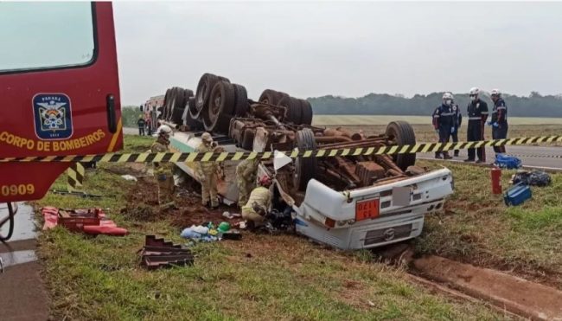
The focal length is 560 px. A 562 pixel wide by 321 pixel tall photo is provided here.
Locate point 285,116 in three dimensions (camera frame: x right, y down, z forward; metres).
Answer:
(0.08, -0.76, 9.65)

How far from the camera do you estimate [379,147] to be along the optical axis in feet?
21.1

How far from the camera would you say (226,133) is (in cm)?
916

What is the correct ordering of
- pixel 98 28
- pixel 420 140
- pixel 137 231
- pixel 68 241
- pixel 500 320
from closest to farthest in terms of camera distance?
1. pixel 98 28
2. pixel 500 320
3. pixel 68 241
4. pixel 137 231
5. pixel 420 140

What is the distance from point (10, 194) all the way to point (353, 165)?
13.6 feet

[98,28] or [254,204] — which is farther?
[254,204]

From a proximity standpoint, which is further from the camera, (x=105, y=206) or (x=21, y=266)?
(x=105, y=206)

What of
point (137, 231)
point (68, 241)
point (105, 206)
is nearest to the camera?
point (68, 241)

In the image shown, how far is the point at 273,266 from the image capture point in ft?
15.8

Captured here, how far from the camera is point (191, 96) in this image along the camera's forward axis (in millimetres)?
11617

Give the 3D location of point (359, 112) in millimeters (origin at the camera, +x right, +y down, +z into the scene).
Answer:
(9949, -6046, 71062)

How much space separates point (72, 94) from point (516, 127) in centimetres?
4117

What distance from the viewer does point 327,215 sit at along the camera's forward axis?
548cm

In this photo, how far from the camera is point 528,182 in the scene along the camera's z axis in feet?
24.7

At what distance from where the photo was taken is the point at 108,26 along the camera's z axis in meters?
3.06

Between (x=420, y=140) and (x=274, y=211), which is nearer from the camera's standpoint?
(x=274, y=211)

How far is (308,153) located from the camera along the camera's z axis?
596 centimetres

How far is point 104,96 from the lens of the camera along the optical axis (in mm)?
3078

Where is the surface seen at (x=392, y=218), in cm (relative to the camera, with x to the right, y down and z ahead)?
(116, 60, 577)

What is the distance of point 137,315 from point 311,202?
2.82 metres

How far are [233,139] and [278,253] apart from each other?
345cm

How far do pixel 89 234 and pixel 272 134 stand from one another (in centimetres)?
283

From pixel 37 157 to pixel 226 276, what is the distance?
5.43 feet
